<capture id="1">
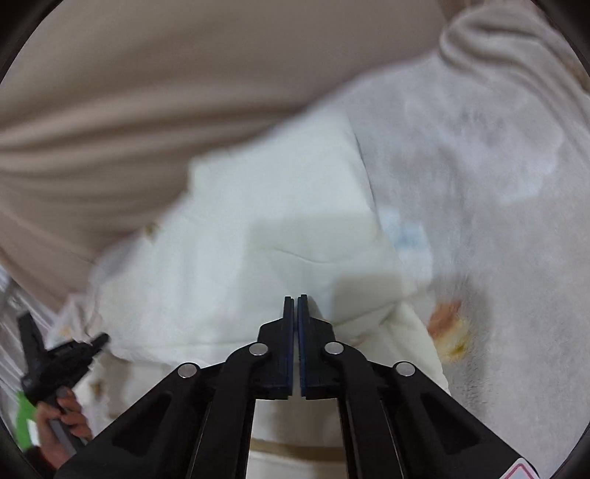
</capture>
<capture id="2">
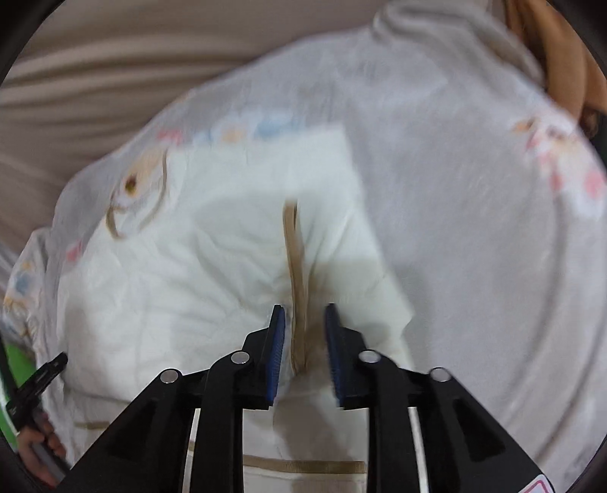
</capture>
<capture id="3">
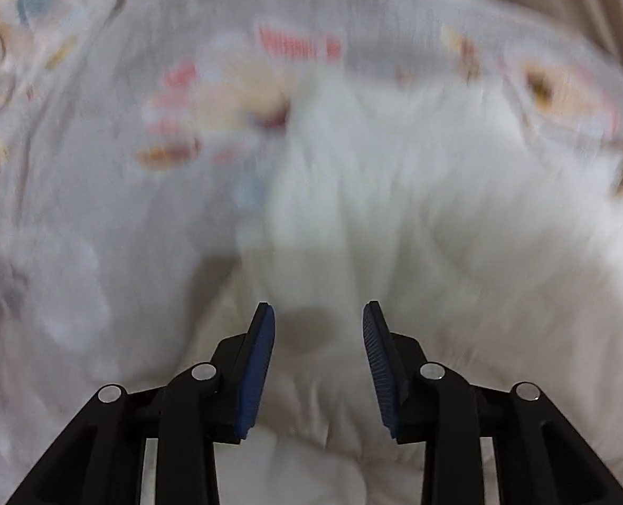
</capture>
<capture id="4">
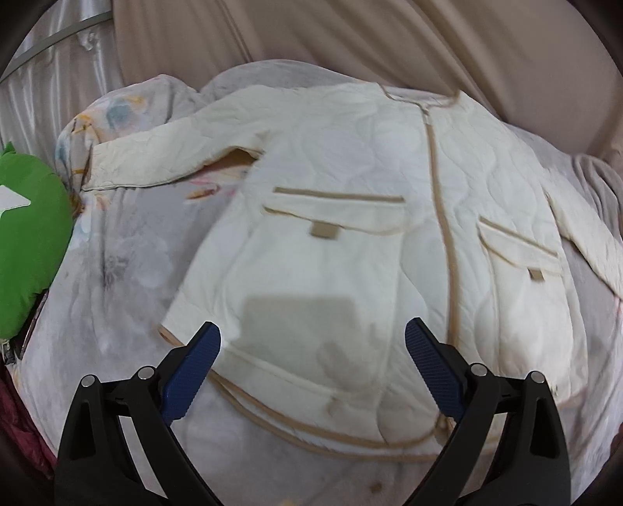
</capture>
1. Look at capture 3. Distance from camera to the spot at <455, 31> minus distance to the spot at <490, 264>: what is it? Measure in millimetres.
104 millimetres
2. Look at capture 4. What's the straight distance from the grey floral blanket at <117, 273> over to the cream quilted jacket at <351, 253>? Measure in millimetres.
285 millimetres
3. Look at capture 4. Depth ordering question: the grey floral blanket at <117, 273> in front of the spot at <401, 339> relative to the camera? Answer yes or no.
no
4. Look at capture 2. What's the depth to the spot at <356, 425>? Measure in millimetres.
109 millimetres
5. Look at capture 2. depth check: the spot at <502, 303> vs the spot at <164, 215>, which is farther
the spot at <164, 215>
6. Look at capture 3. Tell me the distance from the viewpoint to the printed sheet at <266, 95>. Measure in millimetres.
243 millimetres
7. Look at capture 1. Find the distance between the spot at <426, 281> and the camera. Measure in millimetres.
128 millimetres
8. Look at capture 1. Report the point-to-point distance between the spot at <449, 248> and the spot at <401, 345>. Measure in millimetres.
69 millimetres
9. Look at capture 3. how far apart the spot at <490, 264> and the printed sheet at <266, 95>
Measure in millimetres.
211 millimetres
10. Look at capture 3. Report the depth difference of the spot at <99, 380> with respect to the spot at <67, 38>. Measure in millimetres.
-124 millimetres
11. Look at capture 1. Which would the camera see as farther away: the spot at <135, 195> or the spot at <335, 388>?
the spot at <135, 195>
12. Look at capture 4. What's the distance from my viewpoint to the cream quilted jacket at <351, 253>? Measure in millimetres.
221 millimetres
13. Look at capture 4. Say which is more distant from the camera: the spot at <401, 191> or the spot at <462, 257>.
the spot at <401, 191>
